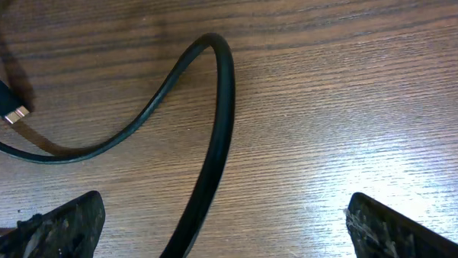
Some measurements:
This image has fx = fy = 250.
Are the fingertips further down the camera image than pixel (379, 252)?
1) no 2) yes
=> 1
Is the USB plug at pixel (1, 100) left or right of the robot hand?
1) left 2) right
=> 1
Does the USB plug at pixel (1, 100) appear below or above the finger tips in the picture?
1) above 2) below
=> 1
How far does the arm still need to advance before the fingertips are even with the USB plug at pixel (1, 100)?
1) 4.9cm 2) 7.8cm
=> 2
